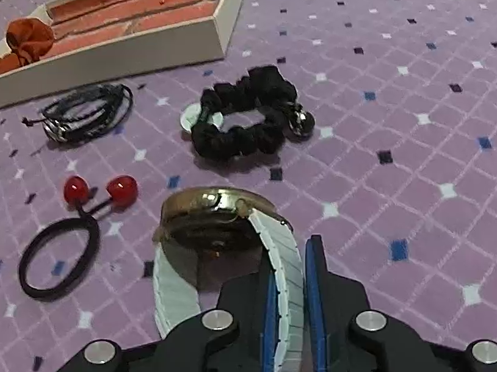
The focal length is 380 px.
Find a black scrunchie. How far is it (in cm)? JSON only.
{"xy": [262, 90], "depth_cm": 20.8}
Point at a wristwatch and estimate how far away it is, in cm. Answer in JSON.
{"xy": [218, 219], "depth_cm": 11.9}
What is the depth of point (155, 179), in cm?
19.3
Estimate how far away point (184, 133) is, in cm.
21.5
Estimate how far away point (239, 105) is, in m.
0.217
